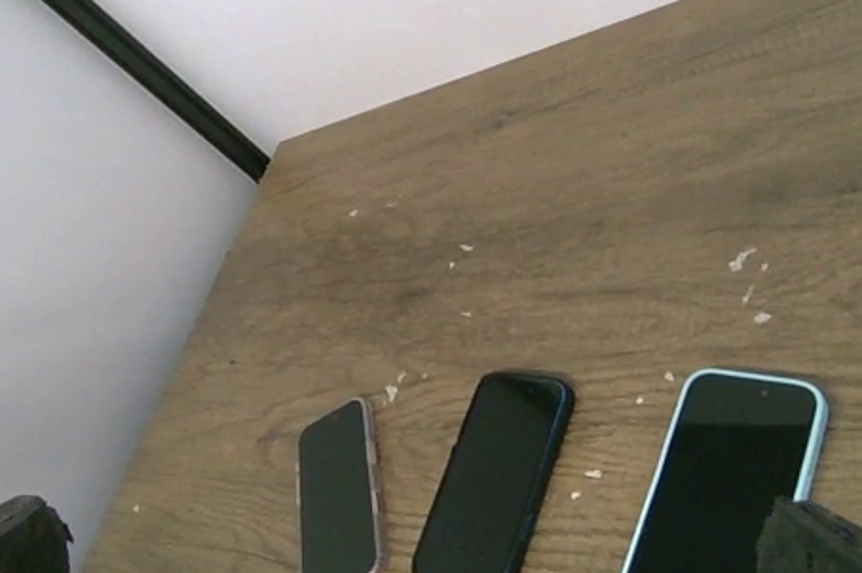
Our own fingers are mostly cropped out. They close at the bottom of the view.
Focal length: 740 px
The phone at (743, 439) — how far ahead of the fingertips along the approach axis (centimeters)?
25.0 cm more.
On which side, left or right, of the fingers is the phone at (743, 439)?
My answer: right.
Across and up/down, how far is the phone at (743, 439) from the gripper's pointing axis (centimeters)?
The gripper should go 17.7 cm right and 17.2 cm down.
